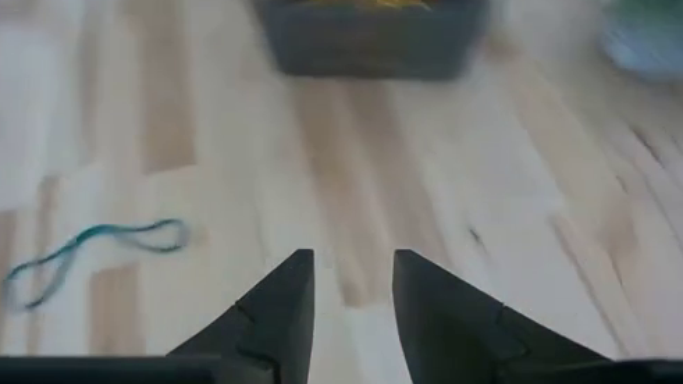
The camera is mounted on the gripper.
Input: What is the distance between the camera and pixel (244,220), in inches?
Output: 13.4 inches
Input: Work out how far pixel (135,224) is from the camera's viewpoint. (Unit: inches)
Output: 13.5 inches
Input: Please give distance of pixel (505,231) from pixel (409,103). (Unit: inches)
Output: 5.2 inches
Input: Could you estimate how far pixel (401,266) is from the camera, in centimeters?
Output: 10.5 centimeters
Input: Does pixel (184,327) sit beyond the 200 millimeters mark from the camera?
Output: yes
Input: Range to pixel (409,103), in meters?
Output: 0.389 meters
